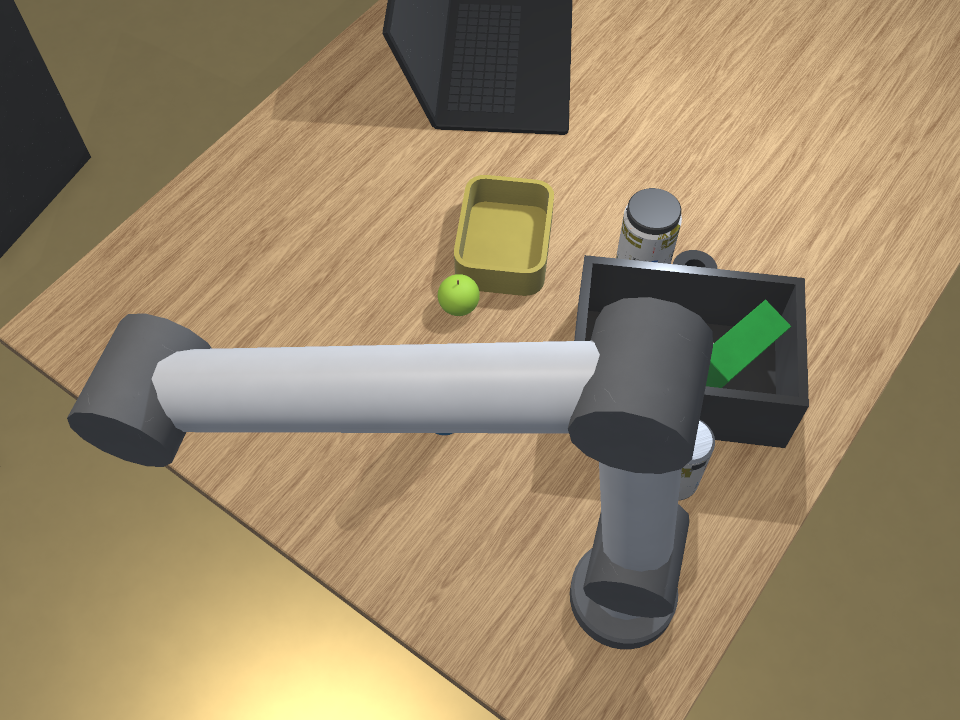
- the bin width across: 0.14 m
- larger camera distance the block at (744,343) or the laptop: the laptop
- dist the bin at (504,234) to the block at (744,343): 0.43 m
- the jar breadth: 0.08 m
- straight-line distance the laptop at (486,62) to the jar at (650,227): 0.54 m
